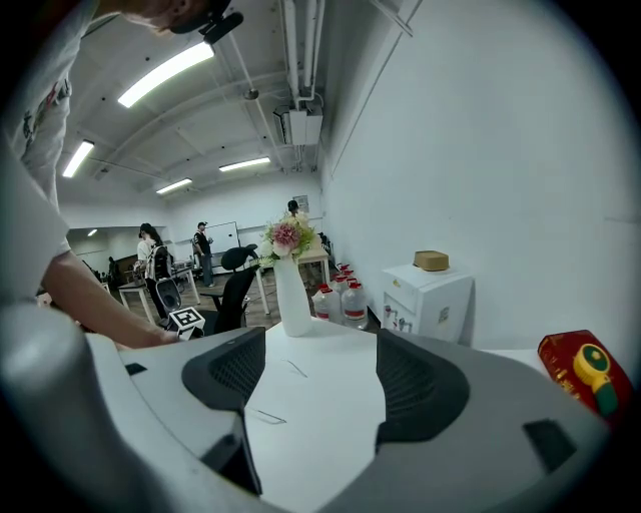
Prompt: What's the camera's distance to the spot at pixel 425,190?
1. 0.26 metres
2. 0.70 metres
3. 0.42 metres
4. 0.16 metres
Response: 2. 0.70 metres

Prompt: If I'm looking through this camera, how far away is the spot at pixel 443,224?
1. 0.32 metres
2. 0.62 metres
3. 1.22 metres
4. 2.41 metres
Response: 2. 0.62 metres

Prompt: Distance between the spot at pixel 394,138 and the spot at pixel 338,178 please
1. 0.99 metres
2. 0.55 metres
3. 0.31 metres
4. 1.77 metres
Response: 4. 1.77 metres

